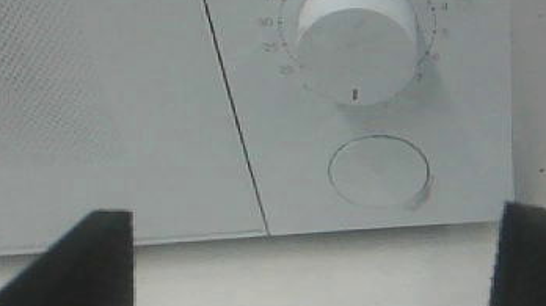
Should the jaws be shifted right to match up with the round button near (x=377, y=173)?
Answer: Yep.
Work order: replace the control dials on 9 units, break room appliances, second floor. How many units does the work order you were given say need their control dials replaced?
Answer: 9 units
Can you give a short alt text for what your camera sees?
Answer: The front of a white appliance with a dial above a round button, seen between two dark gripper fingers.
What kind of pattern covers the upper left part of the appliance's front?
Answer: a grid of small dots
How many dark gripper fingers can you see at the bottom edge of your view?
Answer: two
Give me the range from the camera to the timer knob near (x=355, y=38). Use a full sentence.
Answer: The distance from the camera to the timer knob near (x=355, y=38) is 22.9 centimeters.
